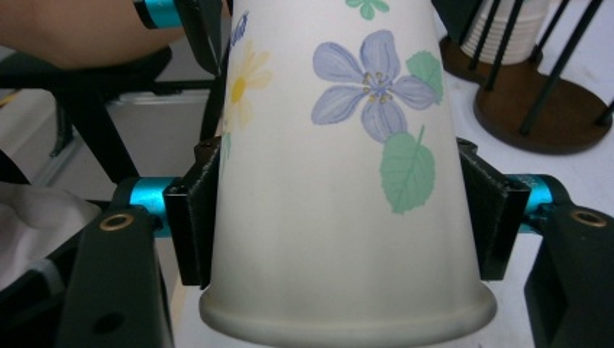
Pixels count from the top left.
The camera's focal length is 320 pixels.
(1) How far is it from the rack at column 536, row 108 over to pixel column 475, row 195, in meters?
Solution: Around 0.212 meters
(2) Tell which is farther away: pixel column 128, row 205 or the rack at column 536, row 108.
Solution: The rack at column 536, row 108
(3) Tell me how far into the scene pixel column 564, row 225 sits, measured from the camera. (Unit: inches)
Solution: Around 2.6 inches
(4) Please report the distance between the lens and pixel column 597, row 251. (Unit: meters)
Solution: Around 0.060 meters
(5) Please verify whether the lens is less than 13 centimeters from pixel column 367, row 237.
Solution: Yes
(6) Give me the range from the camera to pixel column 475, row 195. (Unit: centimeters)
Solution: Around 8.7 centimeters
